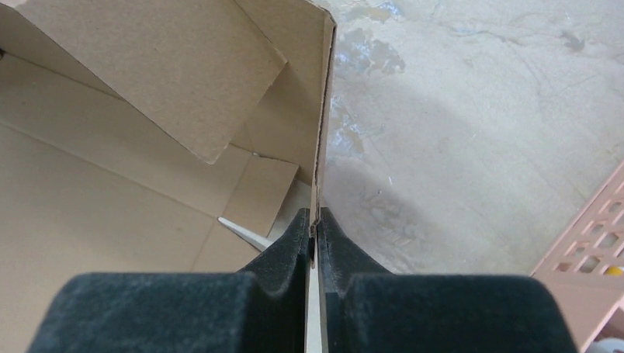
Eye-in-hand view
**Assess if the point at (140, 29) is at a larger distance from the camera than the point at (1, 112). Answer in JSON.**
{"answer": false}

**camera-to-point at (33, 109) minus camera-to-point at (440, 260)? In centimeters, please. Answer in JSON.**
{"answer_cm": 3.8}

**Tell me how far into the scene the point at (137, 115) sits, measured from the camera. In centimeters, please. Answer in JSON.**
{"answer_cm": 28.5}

